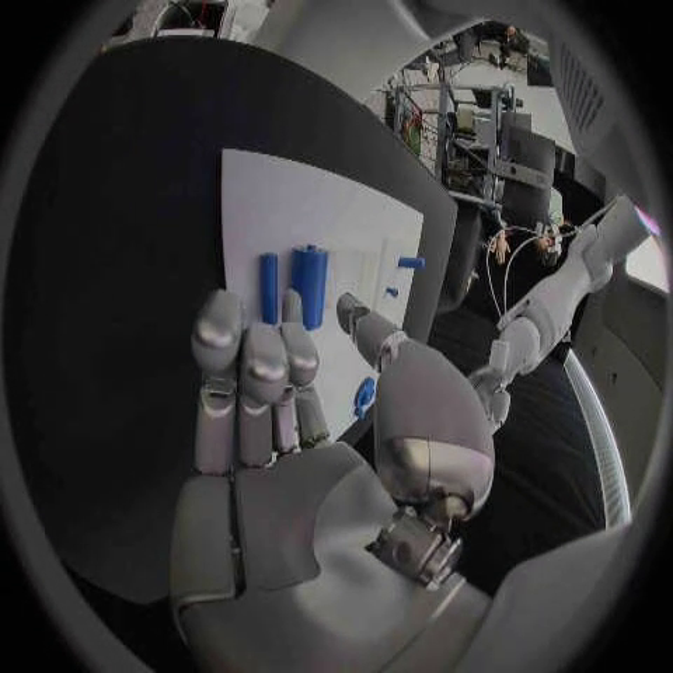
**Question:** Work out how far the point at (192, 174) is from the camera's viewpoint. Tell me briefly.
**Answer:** Looks like 4 inches.

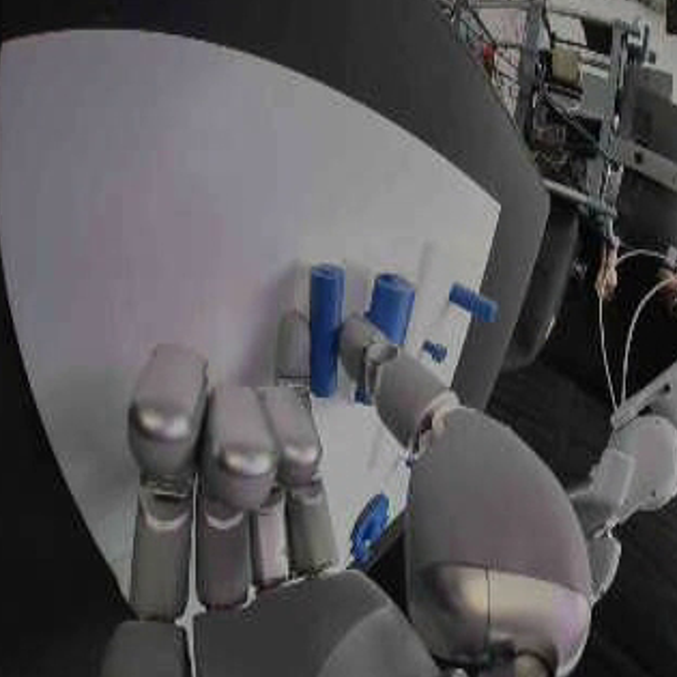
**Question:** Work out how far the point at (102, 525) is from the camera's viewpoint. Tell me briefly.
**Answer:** Looks like 4 inches.

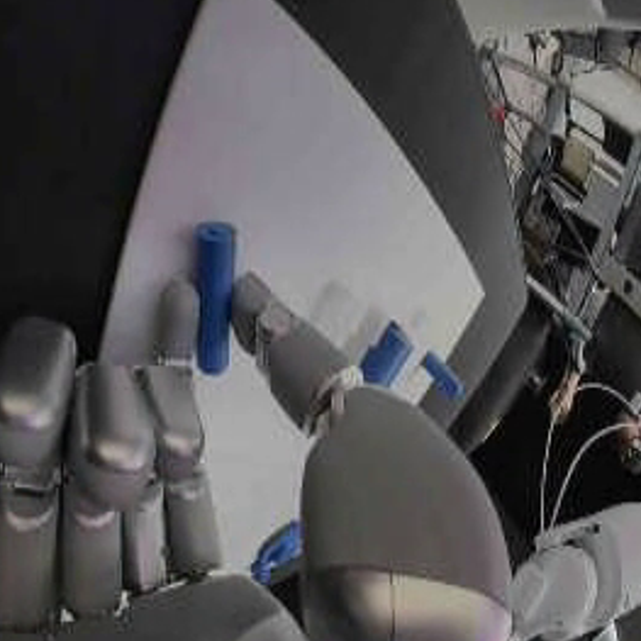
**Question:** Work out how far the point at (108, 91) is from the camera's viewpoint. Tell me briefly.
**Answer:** Looks like 3 inches.

